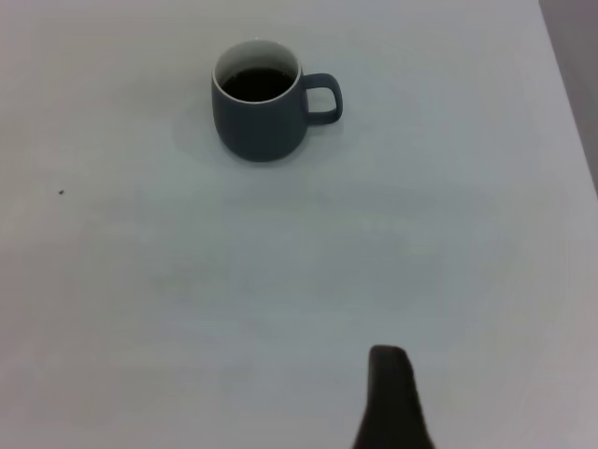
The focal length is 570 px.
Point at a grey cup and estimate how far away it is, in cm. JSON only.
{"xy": [263, 104], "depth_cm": 50.9}
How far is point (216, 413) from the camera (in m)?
0.459
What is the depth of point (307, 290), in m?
0.512
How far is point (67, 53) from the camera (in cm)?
65.9
